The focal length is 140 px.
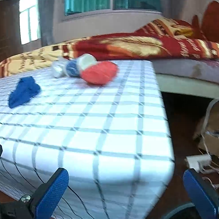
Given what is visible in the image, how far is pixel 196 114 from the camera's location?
0.92m

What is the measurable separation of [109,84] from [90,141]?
0.19 metres

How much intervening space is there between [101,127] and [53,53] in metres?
0.65

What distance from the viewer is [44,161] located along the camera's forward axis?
153 mm

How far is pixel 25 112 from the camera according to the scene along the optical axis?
260 millimetres

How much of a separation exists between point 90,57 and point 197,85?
565 millimetres

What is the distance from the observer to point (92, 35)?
75.17 inches

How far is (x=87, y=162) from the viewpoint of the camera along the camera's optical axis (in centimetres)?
14.3

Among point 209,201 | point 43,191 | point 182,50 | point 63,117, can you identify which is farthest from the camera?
point 182,50

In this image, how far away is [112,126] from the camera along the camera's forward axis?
7.31 inches

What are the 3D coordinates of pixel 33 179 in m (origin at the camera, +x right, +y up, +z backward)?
(-0.126, -0.104, -0.172)

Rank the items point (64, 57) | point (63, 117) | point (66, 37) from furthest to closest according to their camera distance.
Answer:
point (66, 37)
point (64, 57)
point (63, 117)

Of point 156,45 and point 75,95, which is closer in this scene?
point 75,95

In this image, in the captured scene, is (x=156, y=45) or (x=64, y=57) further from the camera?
(x=64, y=57)

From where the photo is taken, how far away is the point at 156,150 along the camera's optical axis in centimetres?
13.9

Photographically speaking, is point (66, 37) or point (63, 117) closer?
point (63, 117)

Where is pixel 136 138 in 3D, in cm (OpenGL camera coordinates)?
(3.2, -3.4, -16.1)

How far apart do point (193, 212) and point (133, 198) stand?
23.8 centimetres

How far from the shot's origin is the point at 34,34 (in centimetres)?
229.8

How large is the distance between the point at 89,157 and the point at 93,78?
0.19m

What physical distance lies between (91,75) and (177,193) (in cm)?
56.2

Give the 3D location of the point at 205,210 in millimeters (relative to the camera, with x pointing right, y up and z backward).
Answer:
(58, -60, -50)

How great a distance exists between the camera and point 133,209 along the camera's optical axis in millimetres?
190
